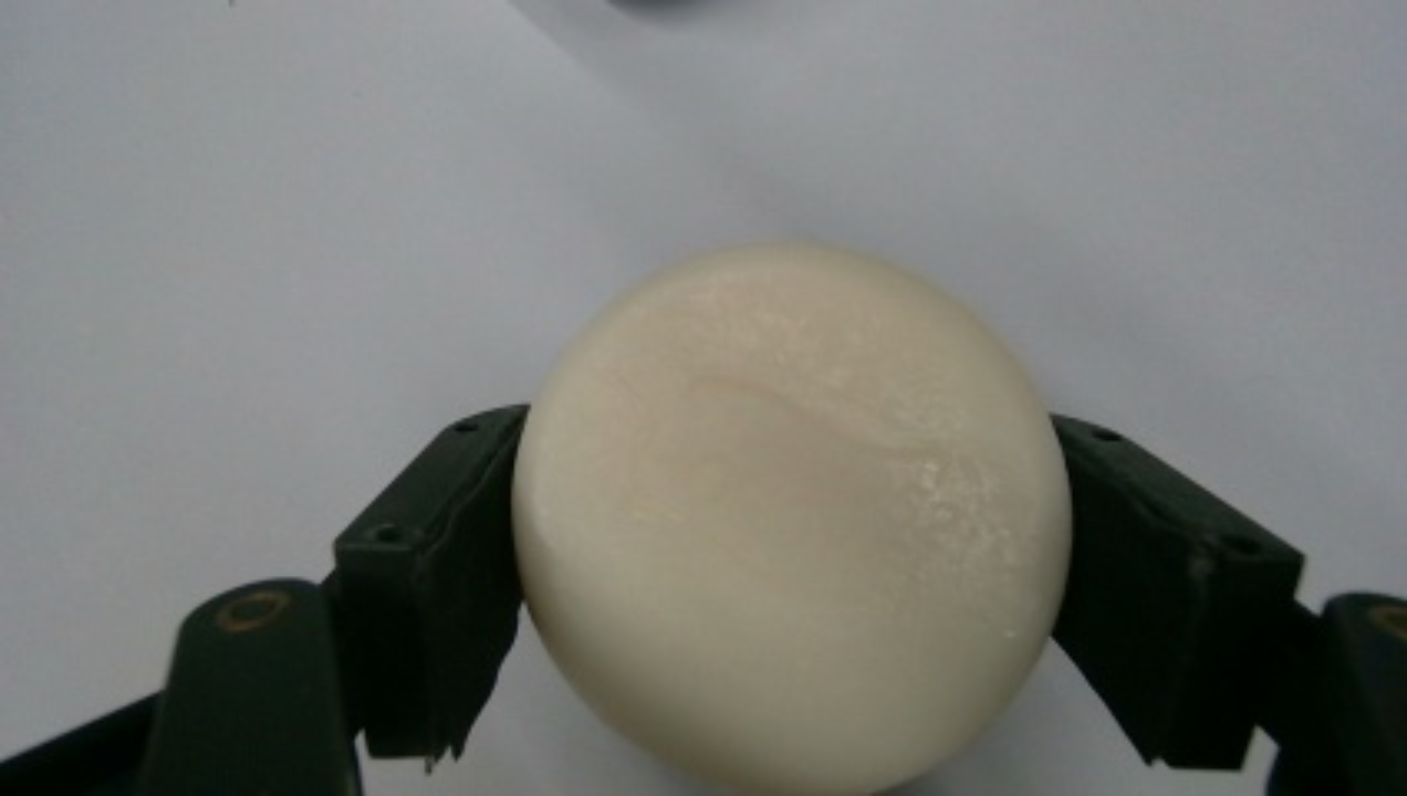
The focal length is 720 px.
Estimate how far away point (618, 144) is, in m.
0.15
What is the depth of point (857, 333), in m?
0.08
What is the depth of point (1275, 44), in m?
0.15
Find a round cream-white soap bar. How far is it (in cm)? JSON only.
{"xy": [794, 492], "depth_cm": 7.2}
